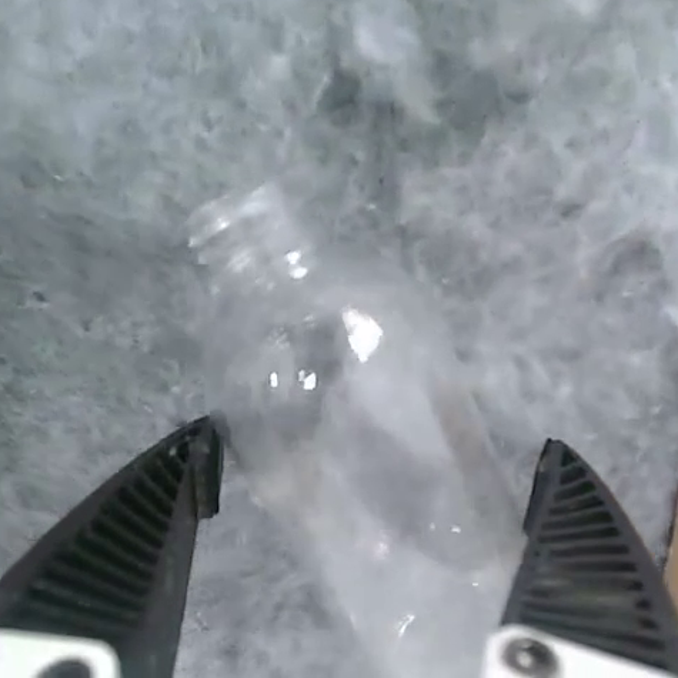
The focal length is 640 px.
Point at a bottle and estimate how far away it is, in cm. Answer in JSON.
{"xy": [340, 396], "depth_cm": 13.0}
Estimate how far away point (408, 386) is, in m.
0.132
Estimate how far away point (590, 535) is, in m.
0.097
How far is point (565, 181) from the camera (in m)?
0.132
